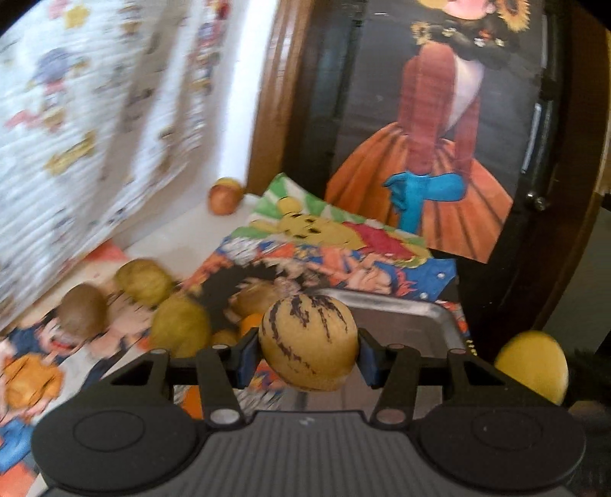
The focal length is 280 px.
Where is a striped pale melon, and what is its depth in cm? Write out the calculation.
Pixel: (308, 338)
Edges: (259, 340), (357, 344)
Apparent size = √((357 - 259)² + (344 - 340)²) = 98 px
Physical size ≈ 4.5 cm
Depth = focal length · physical size / apparent size = 280 · 4.5 / 98 = 12.9 cm
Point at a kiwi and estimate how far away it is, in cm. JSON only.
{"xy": [83, 309], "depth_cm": 19.7}
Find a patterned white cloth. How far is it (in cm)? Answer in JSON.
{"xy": [107, 85], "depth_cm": 19.5}
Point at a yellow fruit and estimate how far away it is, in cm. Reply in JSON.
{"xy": [181, 330], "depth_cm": 20.1}
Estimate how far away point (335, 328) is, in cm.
12.4
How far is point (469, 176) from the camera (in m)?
0.724
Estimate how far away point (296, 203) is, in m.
0.613
